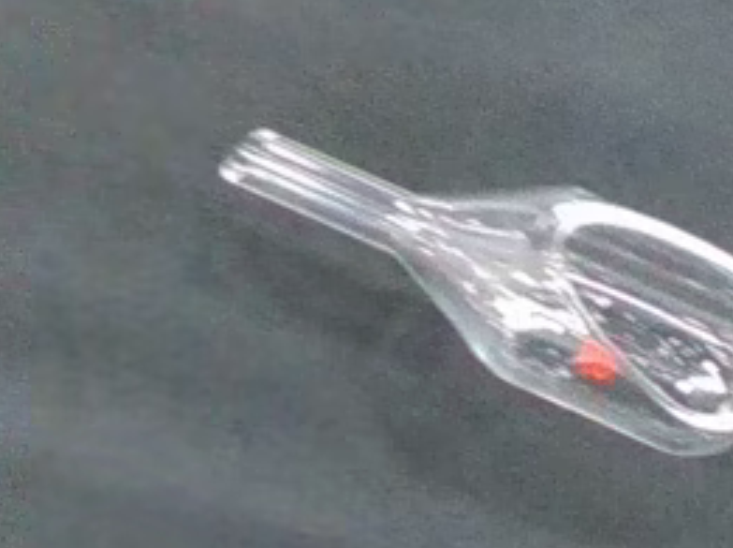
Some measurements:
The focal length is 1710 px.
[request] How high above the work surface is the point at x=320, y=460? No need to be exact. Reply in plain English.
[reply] Its height is 0 millimeters.
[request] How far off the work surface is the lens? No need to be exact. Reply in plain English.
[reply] It's 257 millimeters up.
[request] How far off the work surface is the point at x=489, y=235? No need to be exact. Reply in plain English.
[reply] Its height is 17 millimeters.
